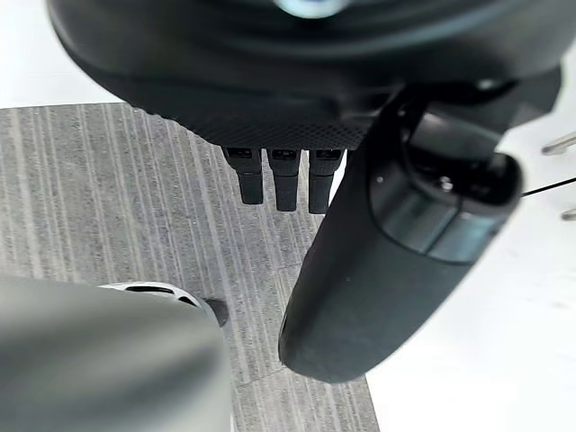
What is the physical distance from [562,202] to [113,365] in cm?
36.0

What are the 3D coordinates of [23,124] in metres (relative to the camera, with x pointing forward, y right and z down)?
(0.511, -0.535, -0.200)

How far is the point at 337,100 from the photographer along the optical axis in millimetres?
55

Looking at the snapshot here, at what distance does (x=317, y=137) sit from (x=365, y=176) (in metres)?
0.03

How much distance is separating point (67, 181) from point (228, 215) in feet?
1.02

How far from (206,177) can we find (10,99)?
37.5 cm

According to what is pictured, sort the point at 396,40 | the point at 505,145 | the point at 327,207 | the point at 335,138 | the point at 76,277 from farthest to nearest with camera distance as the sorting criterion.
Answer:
the point at 76,277 → the point at 505,145 → the point at 327,207 → the point at 335,138 → the point at 396,40

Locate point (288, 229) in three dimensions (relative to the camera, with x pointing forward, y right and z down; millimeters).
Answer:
(664, -29, 2)

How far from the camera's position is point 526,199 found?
280 mm

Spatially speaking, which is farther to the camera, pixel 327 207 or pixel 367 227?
pixel 327 207

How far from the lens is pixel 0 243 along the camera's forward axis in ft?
1.54

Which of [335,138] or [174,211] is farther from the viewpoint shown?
[174,211]

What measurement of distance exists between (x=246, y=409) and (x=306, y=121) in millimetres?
657

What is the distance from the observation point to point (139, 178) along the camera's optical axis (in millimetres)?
573

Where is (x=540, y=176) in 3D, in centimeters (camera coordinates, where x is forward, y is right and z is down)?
(26.5, 23.8, -5.0)

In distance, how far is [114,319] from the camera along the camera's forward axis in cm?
11.1

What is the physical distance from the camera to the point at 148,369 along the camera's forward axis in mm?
108

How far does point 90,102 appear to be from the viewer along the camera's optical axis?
0.56 metres

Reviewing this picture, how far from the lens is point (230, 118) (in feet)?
0.21

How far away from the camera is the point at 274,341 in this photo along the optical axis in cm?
60.8

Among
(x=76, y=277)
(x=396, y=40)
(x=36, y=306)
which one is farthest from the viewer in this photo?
(x=76, y=277)

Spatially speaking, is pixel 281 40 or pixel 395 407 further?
pixel 395 407

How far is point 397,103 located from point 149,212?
0.62m
